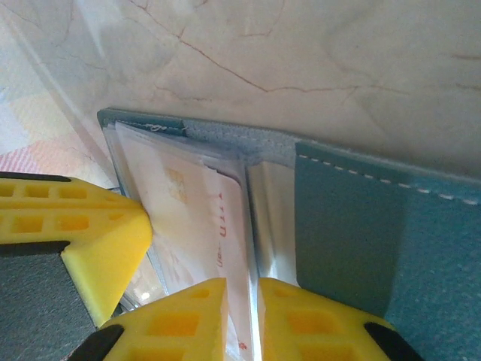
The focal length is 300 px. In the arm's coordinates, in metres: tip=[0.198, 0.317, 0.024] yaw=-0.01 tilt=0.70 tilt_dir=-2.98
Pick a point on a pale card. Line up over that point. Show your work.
Pale card: pixel (203, 217)
Where the gripper would land: (244, 290)
Error right in the picture: about -0.016 m
Error up in the picture: about 0.021 m
Picture right, in the arm's axes = (cos(yaw), sin(yaw)) = (cos(-0.01), sin(-0.01)) = (1.000, -0.010)
Picture up, in the arm's axes = (-sin(yaw), cos(yaw)) = (0.010, 1.000)
Move = error right * picture right + error up * picture up = -0.016 * (1.000, -0.010) + 0.021 * (0.010, 1.000) = (-0.016, 0.021) m
Goal = tip + move = (0.198, 0.317) + (-0.016, 0.021) = (0.182, 0.338) m
Length of the move = sqrt((-0.016)^2 + 0.021^2) = 0.026 m
Lined up before moving (within 0.02 m)? 0.026 >= 0.02, so no
